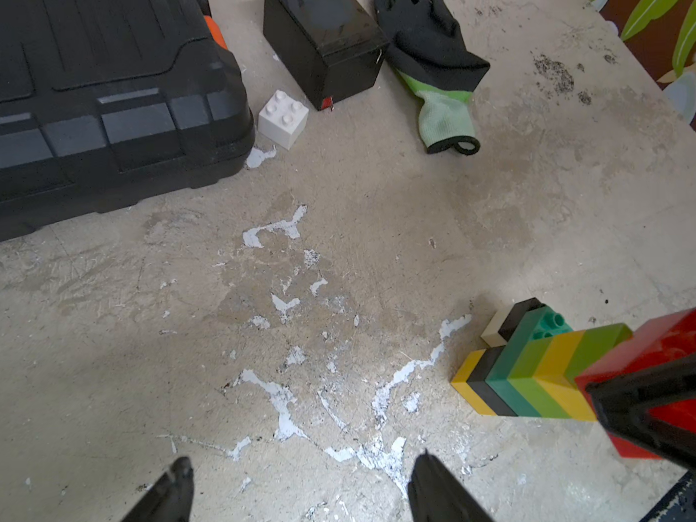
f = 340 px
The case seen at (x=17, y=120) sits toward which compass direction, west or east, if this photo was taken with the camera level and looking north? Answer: west
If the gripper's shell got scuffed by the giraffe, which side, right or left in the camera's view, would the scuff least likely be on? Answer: left
